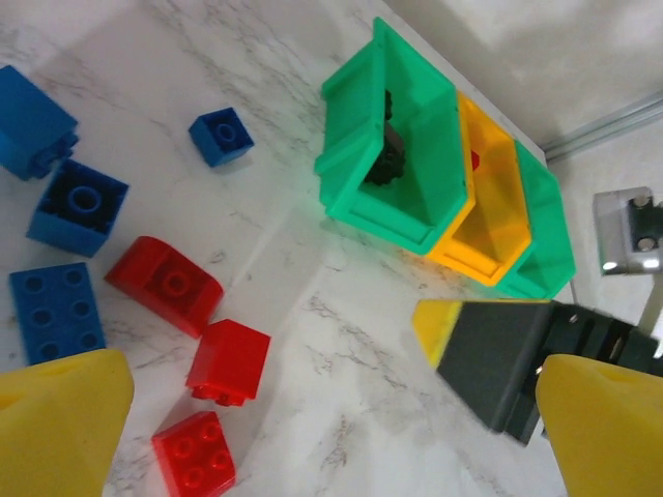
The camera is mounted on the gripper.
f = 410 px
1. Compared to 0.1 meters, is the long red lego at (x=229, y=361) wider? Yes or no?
no
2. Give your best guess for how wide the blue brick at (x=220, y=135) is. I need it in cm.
Around 3.6 centimeters, I'd say.
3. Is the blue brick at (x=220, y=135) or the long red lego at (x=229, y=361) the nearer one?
Pretty sure it's the long red lego.
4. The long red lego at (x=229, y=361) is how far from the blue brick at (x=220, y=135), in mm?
About 153 millimeters apart.
